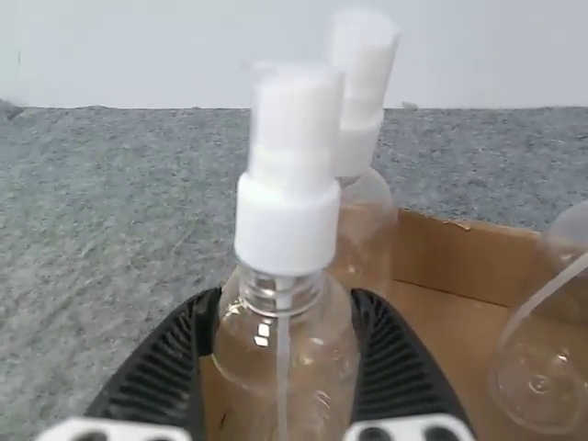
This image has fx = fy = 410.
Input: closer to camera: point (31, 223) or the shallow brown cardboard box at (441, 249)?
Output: The shallow brown cardboard box at (441, 249).
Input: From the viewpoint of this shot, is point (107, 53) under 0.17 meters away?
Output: Nope.
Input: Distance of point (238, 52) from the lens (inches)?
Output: 14.1 inches.
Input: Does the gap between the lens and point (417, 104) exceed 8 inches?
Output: Yep.
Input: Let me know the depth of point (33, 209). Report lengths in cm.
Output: 30.8 centimeters.
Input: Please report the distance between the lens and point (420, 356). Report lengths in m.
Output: 0.092 meters.
